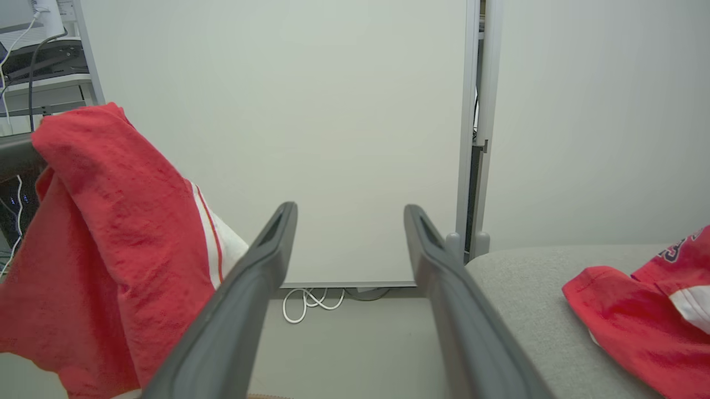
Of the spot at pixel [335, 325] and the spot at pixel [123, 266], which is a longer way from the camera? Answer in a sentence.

It would be the spot at pixel [335, 325].

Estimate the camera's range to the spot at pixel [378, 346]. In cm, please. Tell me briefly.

About 72.2 centimeters from the camera.

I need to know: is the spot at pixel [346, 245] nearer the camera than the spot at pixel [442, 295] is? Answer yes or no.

no

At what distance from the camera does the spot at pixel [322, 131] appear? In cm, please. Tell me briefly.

Depth: 70.7 centimeters.

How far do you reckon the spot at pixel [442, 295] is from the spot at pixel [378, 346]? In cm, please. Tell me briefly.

75.1 centimeters or so.

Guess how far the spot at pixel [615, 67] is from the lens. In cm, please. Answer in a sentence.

I'd estimate 59.2 centimeters.

